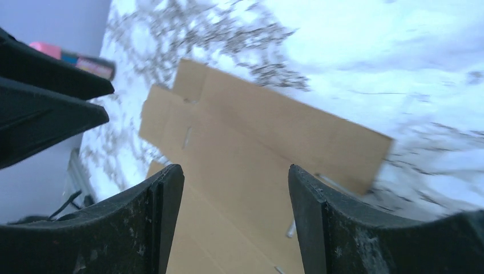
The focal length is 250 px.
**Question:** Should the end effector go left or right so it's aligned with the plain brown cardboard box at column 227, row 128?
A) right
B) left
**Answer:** B

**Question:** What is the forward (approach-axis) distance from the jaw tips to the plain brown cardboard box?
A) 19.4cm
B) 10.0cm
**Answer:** B

